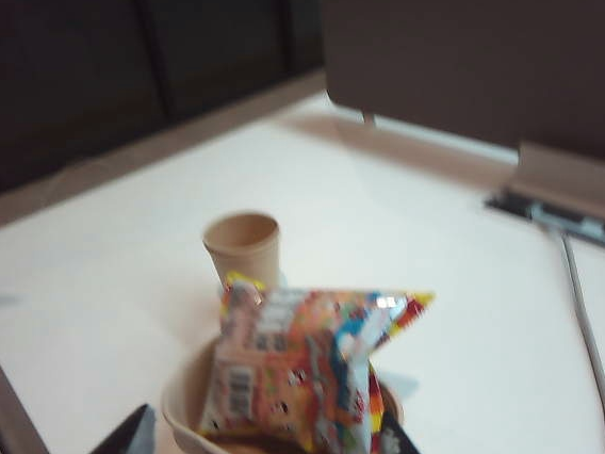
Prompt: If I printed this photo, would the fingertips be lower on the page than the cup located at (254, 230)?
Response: Yes.

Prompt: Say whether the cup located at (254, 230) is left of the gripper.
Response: Yes.

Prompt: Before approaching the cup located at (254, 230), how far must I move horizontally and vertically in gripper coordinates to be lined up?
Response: Left 6 cm; down 19 cm.

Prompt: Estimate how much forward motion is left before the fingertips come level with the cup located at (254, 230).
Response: 38 cm.

